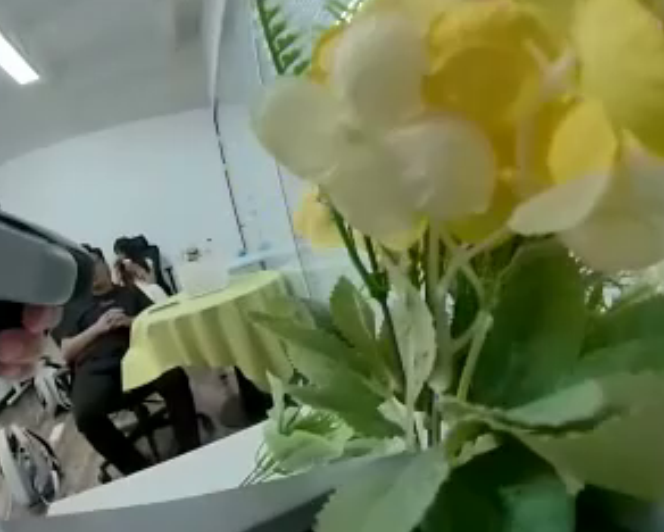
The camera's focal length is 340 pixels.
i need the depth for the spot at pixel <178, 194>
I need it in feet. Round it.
13

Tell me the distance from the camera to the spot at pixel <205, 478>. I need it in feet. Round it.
1

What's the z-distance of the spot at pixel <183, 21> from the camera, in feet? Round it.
11

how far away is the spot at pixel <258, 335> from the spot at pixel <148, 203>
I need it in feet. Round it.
9

